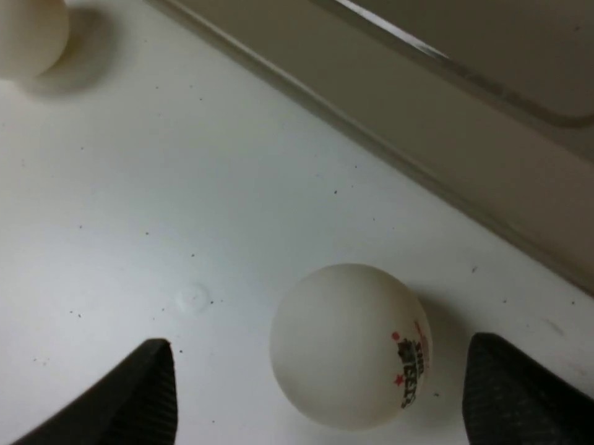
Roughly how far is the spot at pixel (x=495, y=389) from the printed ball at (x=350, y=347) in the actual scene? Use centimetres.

4 cm

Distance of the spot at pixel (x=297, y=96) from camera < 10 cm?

No

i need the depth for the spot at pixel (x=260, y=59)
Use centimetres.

20 cm

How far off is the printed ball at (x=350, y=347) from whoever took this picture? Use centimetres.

13 cm

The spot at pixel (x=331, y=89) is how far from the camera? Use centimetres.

19 cm

